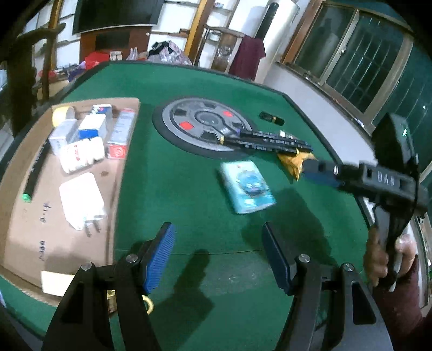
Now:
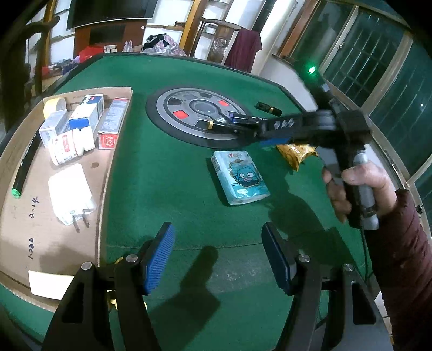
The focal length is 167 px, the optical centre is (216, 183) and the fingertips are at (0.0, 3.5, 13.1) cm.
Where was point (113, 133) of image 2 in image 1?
[122, 144]
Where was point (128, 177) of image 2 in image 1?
[137, 186]
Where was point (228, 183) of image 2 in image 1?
[235, 193]
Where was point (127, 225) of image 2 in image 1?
[137, 232]
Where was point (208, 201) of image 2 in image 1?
[215, 210]
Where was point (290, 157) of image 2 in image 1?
[290, 167]
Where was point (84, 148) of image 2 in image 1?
[94, 158]
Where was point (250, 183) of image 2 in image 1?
[257, 193]
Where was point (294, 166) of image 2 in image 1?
[294, 176]
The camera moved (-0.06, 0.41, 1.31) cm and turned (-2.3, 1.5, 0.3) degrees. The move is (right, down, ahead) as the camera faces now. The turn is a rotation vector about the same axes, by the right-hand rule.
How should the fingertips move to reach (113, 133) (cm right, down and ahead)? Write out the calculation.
Same point in image 1: (122, 144)
Lens distortion: too large to triangulate
Depth by eye ≈ 16.6 cm
Right of the camera ≈ -12.4 cm
Down from the camera ≈ -6.0 cm
Offset = (right, down, depth) − fingertips = (-12.4, -6.0, 16.6) − (0.0, 3.5, 13.1) = (-12.4, -9.5, 3.5) cm
Is that point where the fingertips would close? no
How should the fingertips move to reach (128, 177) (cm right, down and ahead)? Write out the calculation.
Same point in image 1: (137, 186)
Lens distortion: too large to triangulate
Depth by eye ≈ 17.4 cm
Right of the camera ≈ -10.2 cm
Down from the camera ≈ -0.7 cm
Offset = (right, down, depth) − fingertips = (-10.2, -0.7, 17.4) − (0.0, 3.5, 13.1) = (-10.2, -4.2, 4.3) cm
Is that point where the fingertips would close? no
